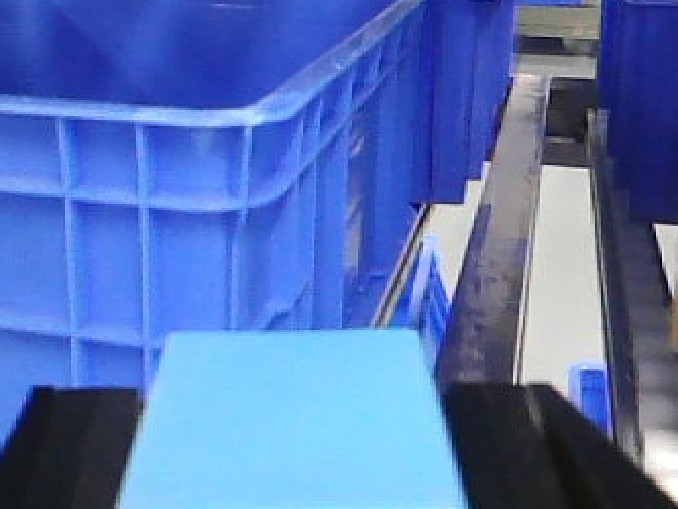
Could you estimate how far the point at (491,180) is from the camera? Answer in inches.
28.1 inches.
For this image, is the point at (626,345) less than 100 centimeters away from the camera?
Yes.
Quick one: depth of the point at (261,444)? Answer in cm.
9.2 centimeters.
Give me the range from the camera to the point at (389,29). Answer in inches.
18.5 inches.
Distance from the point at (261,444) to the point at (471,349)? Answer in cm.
39.3 centimeters.
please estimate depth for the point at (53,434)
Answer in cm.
9.8 centimeters.
